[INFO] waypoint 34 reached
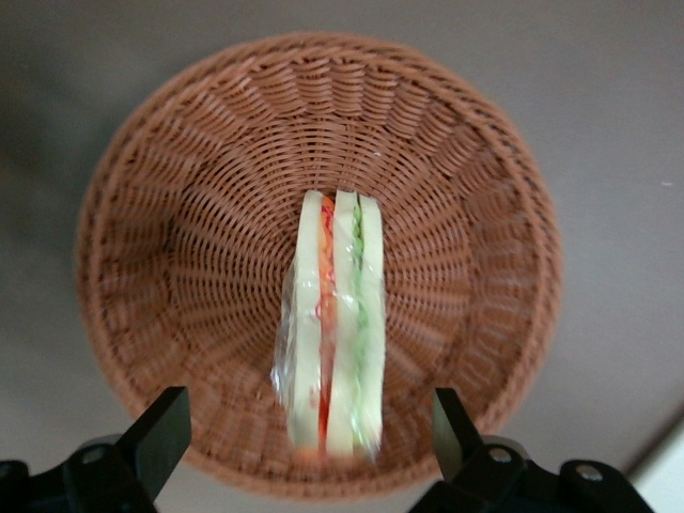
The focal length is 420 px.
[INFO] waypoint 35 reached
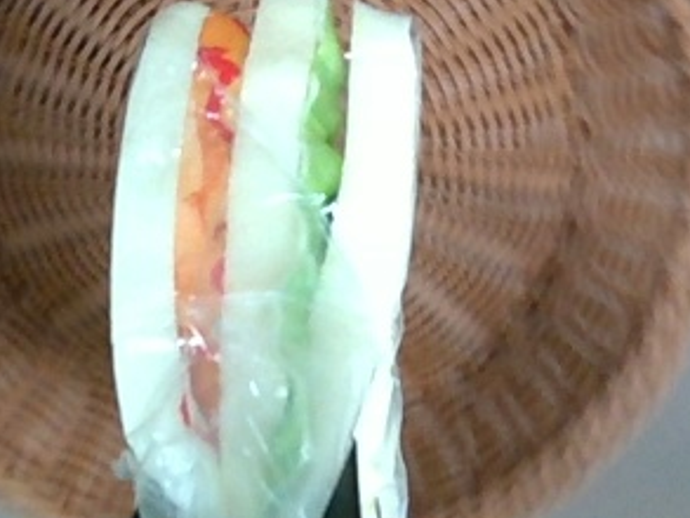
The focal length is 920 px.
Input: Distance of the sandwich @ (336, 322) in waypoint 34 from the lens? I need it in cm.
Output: around 22.5 cm
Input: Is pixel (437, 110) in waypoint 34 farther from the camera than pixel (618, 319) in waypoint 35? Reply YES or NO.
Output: NO
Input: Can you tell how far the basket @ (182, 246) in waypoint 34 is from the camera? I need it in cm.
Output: around 28.7 cm
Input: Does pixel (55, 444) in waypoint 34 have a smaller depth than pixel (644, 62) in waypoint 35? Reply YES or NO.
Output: NO
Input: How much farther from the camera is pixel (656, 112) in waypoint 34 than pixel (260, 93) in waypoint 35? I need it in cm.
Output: 13.1 cm
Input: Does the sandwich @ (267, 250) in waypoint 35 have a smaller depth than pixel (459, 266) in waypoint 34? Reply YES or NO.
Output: YES
